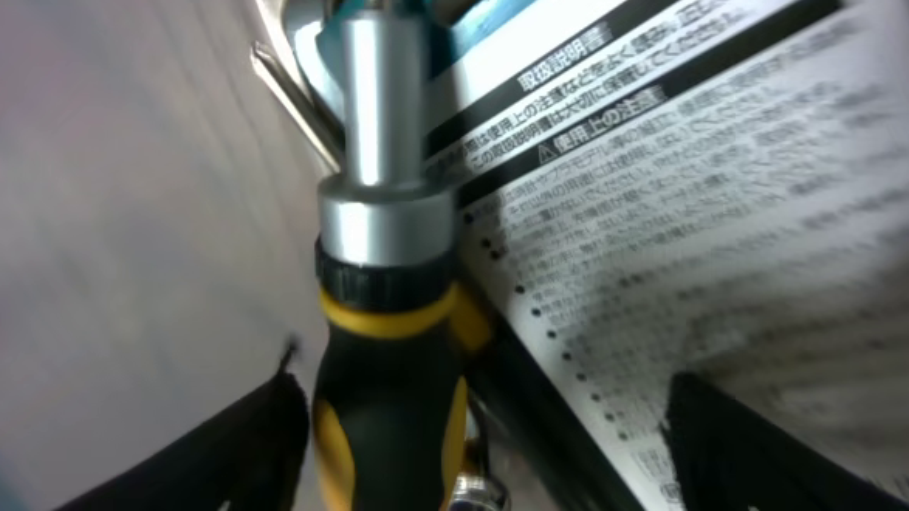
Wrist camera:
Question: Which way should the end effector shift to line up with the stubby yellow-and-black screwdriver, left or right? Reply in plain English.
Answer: From the hand's current position, the stubby yellow-and-black screwdriver is to the left.

